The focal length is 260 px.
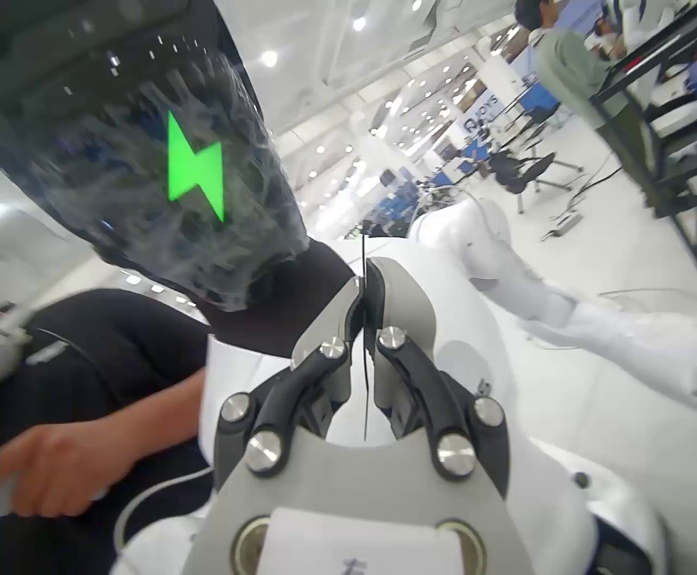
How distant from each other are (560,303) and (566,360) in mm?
1345

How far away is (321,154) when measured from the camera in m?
4.84

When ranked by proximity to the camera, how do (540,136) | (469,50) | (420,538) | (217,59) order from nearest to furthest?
(420,538) < (217,59) < (540,136) < (469,50)

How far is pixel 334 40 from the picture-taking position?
12.056 ft

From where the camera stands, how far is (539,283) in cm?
40.6

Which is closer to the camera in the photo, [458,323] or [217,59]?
[217,59]

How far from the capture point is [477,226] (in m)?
0.34

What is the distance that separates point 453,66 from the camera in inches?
199.49

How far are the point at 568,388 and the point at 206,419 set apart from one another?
5.409 ft

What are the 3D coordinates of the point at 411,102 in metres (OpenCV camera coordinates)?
(1.134, -3.442, 5.077)

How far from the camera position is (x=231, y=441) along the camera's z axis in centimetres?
6.4

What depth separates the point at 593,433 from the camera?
3.394 feet

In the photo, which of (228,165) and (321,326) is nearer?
(321,326)

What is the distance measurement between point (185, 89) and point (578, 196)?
144.07 inches

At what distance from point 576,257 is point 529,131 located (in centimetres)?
345.1

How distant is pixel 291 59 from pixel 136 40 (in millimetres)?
4616

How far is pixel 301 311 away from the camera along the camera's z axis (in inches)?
9.40

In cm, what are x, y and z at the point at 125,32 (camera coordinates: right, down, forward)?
(-12.2, -12.9, 12.1)

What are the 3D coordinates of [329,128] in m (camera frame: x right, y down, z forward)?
(-0.455, -2.711, 4.741)

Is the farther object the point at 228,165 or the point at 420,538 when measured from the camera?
the point at 228,165

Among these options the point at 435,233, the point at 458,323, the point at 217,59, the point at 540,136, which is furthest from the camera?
the point at 540,136

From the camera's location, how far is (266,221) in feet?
0.65

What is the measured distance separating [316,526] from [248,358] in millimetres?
206
